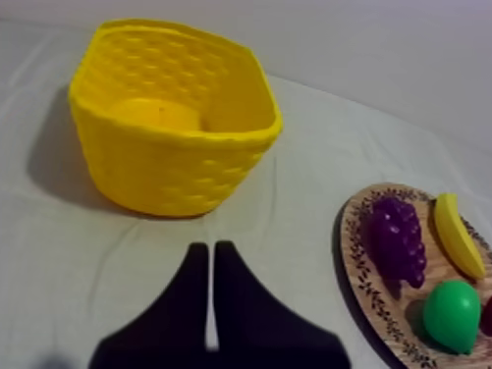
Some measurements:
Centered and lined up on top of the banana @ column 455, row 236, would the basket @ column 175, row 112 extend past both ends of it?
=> yes
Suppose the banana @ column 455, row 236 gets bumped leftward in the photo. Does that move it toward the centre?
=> yes
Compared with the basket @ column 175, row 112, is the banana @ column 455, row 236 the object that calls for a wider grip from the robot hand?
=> no
